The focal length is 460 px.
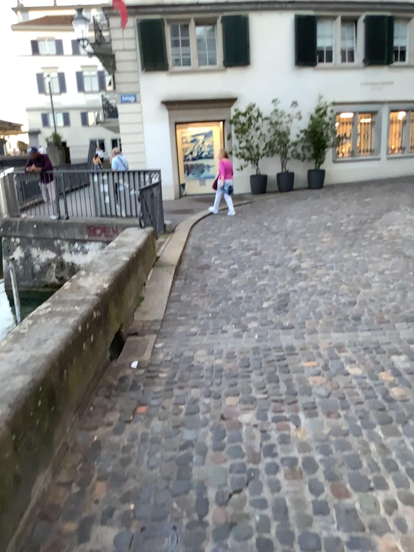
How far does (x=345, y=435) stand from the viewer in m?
2.51

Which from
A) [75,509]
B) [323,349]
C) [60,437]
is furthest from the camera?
[323,349]

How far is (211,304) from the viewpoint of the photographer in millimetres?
4980

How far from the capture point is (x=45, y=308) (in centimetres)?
325

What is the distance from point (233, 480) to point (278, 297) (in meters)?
2.91

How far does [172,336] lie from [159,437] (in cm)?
159

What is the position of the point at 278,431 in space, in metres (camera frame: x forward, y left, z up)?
(2.61, -0.41, -0.92)

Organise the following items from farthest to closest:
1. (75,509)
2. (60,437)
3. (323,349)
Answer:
(323,349) > (60,437) > (75,509)

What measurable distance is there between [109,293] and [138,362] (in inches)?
25.9

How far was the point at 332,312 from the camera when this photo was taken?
4.41 metres

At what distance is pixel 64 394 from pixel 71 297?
1.03m

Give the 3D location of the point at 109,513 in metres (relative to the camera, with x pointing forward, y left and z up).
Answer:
(2.10, 0.44, -1.12)

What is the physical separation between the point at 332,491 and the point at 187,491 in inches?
26.7

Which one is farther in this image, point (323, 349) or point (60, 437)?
point (323, 349)

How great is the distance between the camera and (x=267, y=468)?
2.31m

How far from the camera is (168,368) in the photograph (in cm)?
356

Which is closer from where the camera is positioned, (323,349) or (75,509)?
(75,509)

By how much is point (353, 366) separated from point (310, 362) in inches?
12.2

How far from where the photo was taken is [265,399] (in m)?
2.97

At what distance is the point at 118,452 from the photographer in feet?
8.36

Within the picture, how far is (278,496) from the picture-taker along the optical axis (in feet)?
6.93

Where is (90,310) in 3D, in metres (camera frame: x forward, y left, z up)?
(3.28, 0.83, -0.29)
